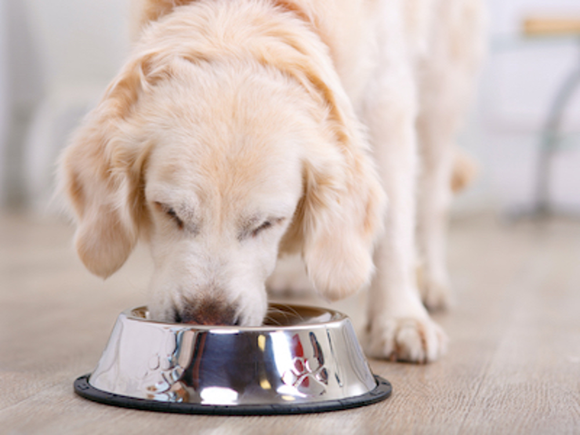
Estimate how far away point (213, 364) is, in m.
0.980
